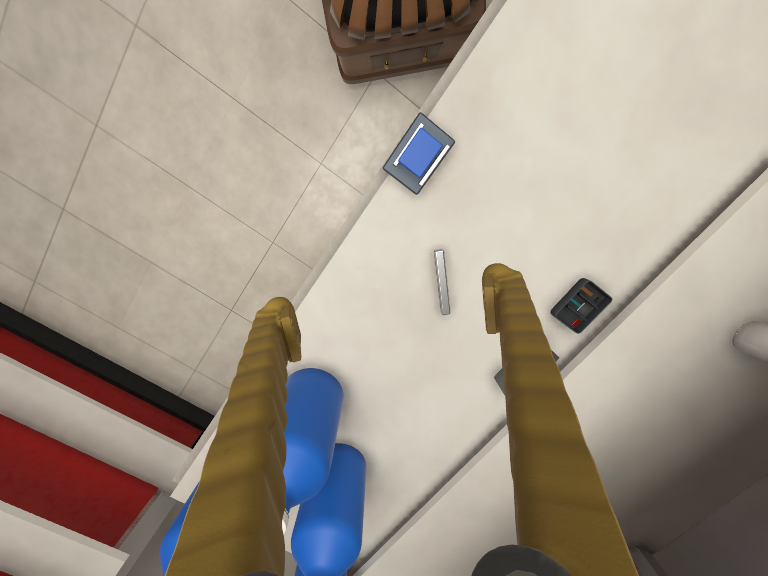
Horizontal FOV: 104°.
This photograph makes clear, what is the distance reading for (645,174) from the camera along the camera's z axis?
0.688 metres

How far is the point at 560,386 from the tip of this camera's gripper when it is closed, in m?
0.149

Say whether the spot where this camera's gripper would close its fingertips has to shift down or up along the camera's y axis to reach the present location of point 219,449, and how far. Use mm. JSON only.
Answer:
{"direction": "down", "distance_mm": 36}

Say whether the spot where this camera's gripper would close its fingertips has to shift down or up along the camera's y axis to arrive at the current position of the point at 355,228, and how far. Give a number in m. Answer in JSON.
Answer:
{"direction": "up", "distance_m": 0.156}

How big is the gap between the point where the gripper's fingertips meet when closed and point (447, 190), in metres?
0.540

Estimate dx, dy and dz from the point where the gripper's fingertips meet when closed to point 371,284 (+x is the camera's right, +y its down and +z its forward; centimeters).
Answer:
(-3.5, -2.2, 52.9)

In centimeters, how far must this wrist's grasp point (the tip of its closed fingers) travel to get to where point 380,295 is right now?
53.8

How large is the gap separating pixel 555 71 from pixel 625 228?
0.392 m

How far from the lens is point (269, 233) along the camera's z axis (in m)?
1.496

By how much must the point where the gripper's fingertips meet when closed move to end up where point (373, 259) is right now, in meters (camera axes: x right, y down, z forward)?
(-0.029, -0.083, 0.510)

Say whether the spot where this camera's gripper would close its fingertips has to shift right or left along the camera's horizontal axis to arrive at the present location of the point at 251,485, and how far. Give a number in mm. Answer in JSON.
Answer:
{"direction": "left", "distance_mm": 38}

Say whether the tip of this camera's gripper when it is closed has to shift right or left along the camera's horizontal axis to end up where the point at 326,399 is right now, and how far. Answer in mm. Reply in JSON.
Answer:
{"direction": "left", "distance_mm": 144}

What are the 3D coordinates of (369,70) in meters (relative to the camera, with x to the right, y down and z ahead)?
(-0.057, -0.858, 1.187)

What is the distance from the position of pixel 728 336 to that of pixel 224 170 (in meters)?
1.848

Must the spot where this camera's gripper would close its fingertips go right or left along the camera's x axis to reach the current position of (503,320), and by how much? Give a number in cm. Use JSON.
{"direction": "right", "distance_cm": 5.5}

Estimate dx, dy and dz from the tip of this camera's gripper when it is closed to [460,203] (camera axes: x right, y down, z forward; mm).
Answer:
(176, -211, 472)

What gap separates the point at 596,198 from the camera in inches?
27.67

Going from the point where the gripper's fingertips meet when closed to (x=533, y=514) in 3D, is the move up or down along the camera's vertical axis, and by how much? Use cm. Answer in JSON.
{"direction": "down", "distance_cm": 3.2}

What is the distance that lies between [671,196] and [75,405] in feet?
7.068

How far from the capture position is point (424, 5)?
2.935 ft
